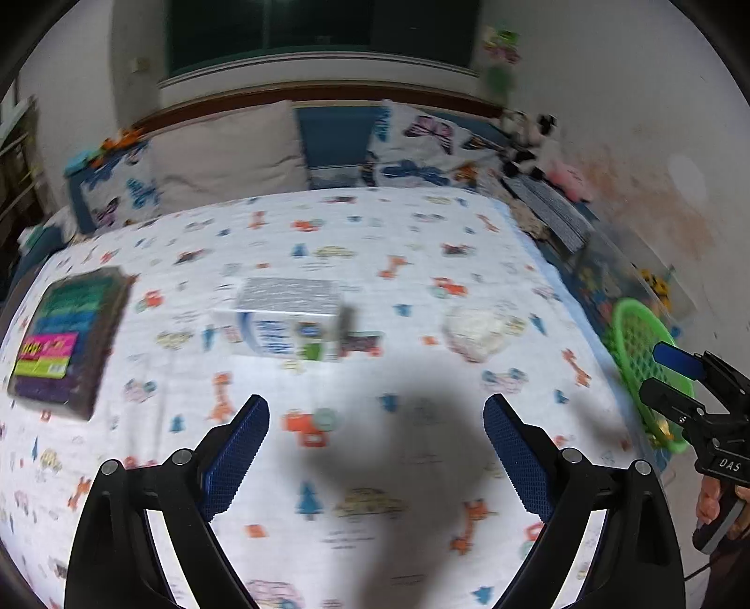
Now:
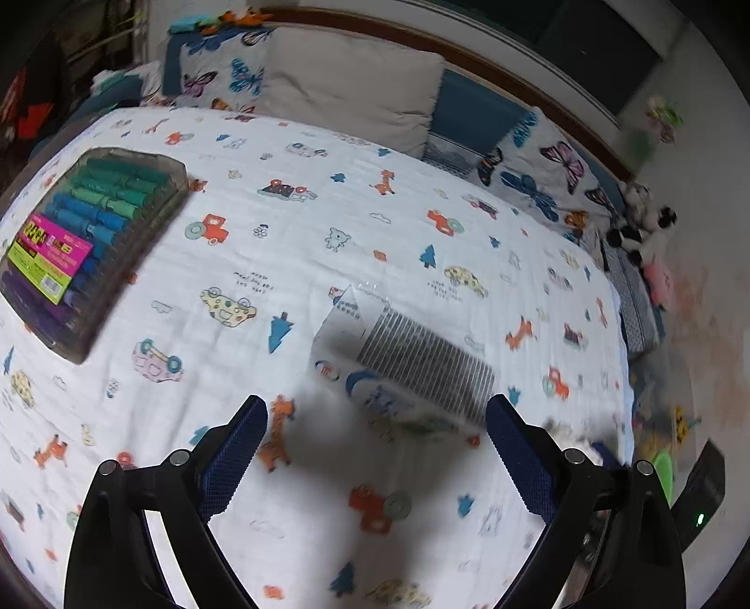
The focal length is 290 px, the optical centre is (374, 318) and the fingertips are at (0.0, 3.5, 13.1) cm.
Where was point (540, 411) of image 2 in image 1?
[436, 312]
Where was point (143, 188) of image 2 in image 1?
[98, 290]
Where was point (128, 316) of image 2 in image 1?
[114, 374]
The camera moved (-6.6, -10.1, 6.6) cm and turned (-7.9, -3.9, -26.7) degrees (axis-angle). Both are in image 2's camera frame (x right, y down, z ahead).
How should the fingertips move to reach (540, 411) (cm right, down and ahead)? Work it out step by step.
In image 1: (436, 312)
Lens distortion: too large to triangulate
Depth by eye ≈ 23.6 cm
Right of the camera ≈ 16.1 cm
Down from the camera ≈ 9.0 cm
Offset = (right, down, depth) - fingertips = (16.1, 9.0, 23.6) - (0.0, 3.5, 13.1) = (16.1, 5.5, 10.5) cm
Between the fingers? no
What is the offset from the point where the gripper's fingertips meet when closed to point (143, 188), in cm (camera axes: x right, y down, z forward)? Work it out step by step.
In image 1: (98, 290)
Lens distortion: too large to triangulate
Depth by eye ≈ 17.7 cm
Right of the camera ≈ -20.7 cm
Down from the camera ≈ -11.8 cm
Offset = (right, down, depth) - fingertips = (-20.7, -11.8, 17.7) - (0.0, 3.5, 13.1) = (-20.7, -15.3, 4.6) cm
Between the fingers? no
